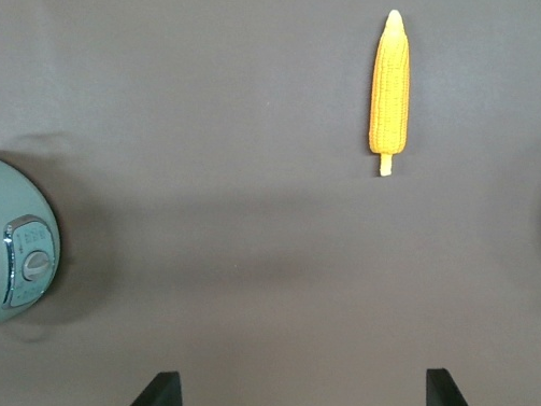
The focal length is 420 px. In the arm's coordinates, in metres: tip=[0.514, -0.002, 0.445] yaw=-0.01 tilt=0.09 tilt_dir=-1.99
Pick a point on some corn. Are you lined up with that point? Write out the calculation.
Corn: pixel (390, 70)
Spot straight below the gripper: (333, 203)
Error right in the image ~ 0.075 m
Error up in the image ~ 0.175 m
Image right, in the arm's axes = (cos(yaw), sin(yaw)) = (cos(-0.01), sin(-0.01)) = (1.000, -0.010)
Image up, in the arm's axes = (-sin(yaw), cos(yaw)) = (0.010, 1.000)
Move = error right * image right + error up * image up = 0.075 * (1.000, -0.010) + 0.175 * (0.010, 1.000) = (0.077, 0.174) m
Goal = tip + move = (0.514, -0.002) + (0.077, 0.174) = (0.591, 0.172) m
Distance to move = sqrt(0.077**2 + 0.174**2) = 0.190 m
Lined up (within 0.02 m)? 0.190 >= 0.02, so no
